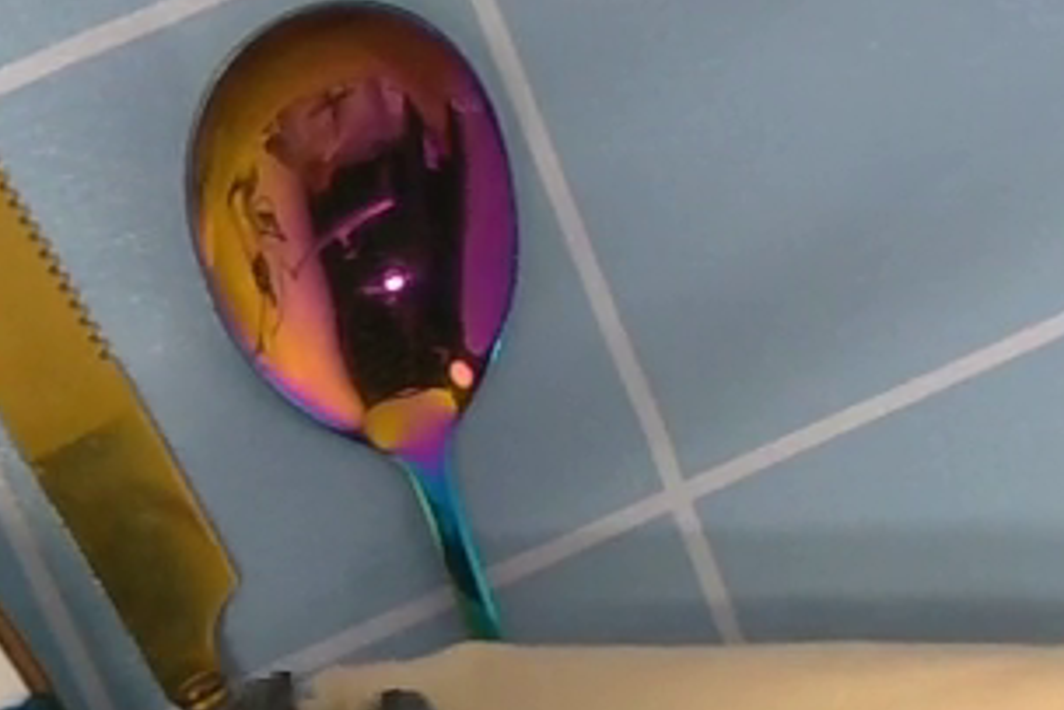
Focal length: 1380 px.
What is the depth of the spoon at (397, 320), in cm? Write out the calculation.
Actual span ~ 3.4 cm
Edge pixels: (222, 320), (505, 320)
Span in pixels = 505 - 222 = 283 px
Depth = focal length * actual span / span in pixels = 1380 * 3.4 / 283 = 16.6 cm
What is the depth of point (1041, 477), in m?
0.192
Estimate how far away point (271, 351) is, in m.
0.163
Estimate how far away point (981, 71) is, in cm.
18.3
